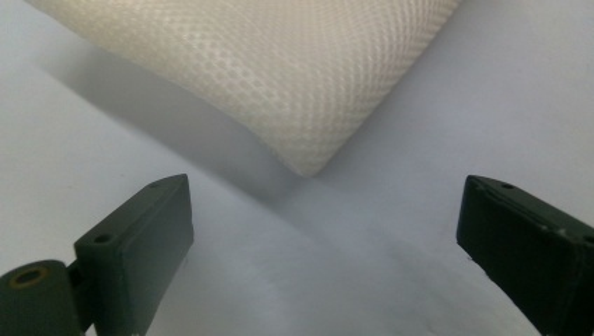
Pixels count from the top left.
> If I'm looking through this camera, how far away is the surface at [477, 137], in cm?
approximately 14.8 centimeters
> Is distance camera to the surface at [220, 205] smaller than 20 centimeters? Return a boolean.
true
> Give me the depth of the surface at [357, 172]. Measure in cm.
approximately 13.9 centimeters
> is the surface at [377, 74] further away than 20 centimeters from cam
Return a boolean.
false
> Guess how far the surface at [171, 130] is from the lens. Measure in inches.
approximately 5.8 inches
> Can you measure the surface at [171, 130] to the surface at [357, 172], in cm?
approximately 9.1 centimeters
